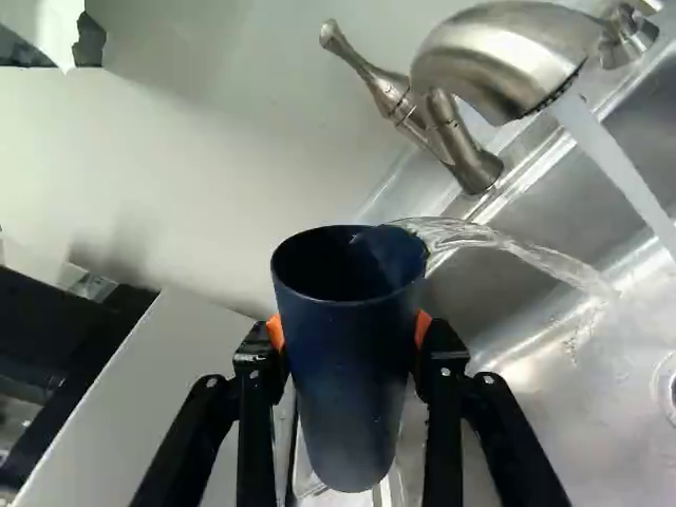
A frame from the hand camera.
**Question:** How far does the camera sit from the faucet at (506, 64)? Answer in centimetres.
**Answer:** The faucet at (506, 64) sits 10.9 centimetres from the camera.

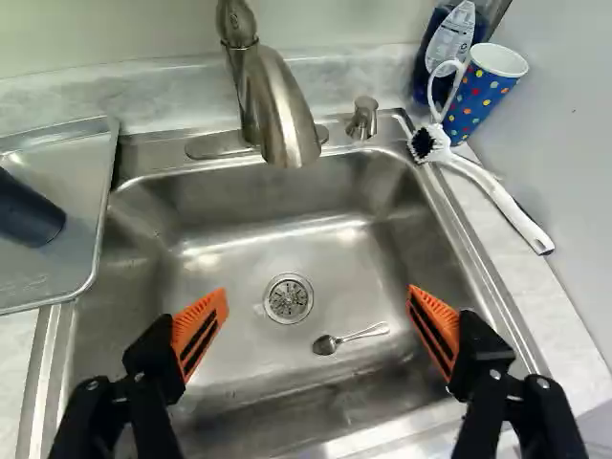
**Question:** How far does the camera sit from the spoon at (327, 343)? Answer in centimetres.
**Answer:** The spoon at (327, 343) sits 47.6 centimetres from the camera.

